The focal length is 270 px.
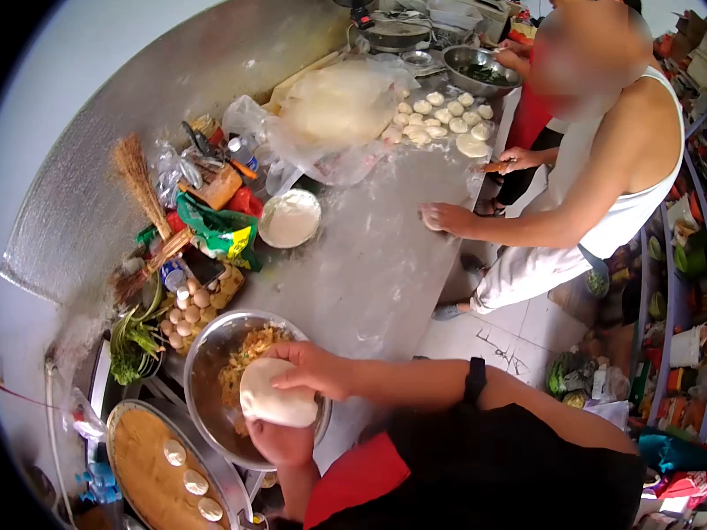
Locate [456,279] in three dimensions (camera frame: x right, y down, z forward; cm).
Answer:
(54.9, 7.9, 138.5)

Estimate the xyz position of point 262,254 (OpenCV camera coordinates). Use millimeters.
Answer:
(-257, -30, 736)

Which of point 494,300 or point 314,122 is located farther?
point 494,300

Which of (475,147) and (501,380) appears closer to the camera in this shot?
(501,380)

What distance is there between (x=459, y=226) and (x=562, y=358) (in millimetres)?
1212

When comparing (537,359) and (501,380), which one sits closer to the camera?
(501,380)

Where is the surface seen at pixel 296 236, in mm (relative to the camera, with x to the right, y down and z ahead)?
(-145, -71, 676)

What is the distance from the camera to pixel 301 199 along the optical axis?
2.397ft

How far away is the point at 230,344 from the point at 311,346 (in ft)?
1.312

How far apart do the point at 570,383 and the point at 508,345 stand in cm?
46.7

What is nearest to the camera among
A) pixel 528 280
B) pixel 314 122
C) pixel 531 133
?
pixel 528 280

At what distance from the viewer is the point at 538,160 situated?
0.658m

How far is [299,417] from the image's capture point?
1.021 feet

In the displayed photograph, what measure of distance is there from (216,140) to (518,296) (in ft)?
3.607

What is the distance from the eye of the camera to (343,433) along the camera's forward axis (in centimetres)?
55.0

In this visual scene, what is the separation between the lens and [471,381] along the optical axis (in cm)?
30.7

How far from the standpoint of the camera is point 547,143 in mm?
866

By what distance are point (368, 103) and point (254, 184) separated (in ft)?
1.607

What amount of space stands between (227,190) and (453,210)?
23.01 inches

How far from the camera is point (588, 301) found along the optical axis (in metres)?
1.415

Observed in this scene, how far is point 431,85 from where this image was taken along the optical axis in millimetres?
1002

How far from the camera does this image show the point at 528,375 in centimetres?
131.0

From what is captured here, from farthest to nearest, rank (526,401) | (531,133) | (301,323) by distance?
(531,133) → (301,323) → (526,401)
